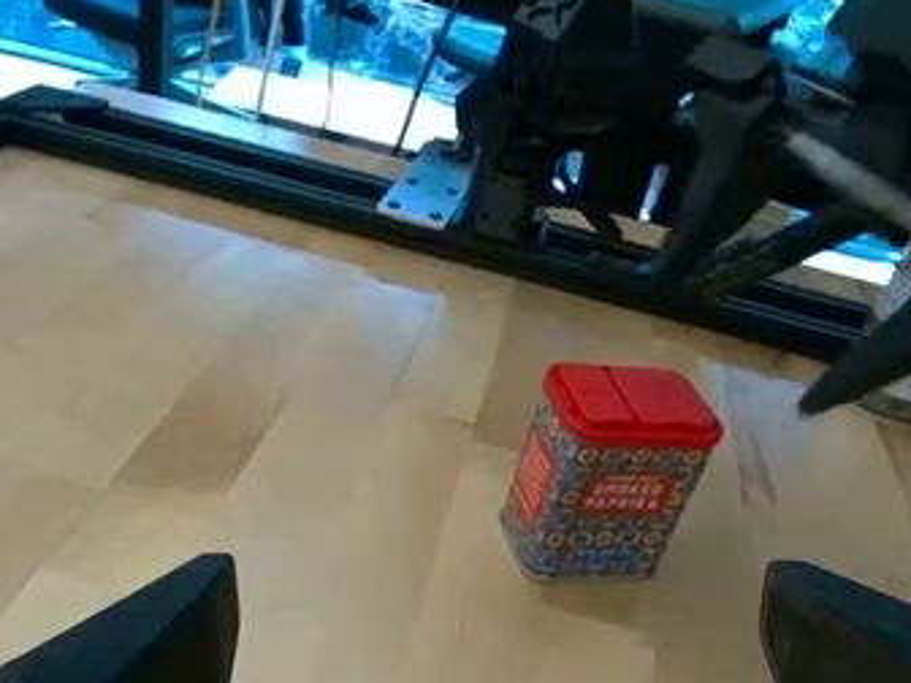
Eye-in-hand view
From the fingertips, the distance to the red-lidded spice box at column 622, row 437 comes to 23 cm.
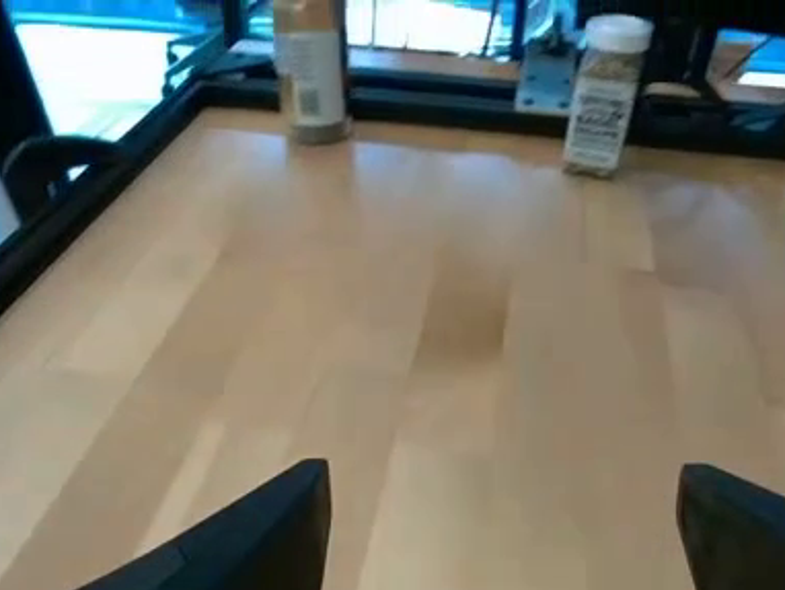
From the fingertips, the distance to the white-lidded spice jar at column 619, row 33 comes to 45 cm.
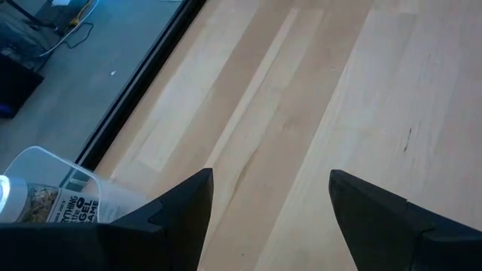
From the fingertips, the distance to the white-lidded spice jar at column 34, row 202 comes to 20 cm.
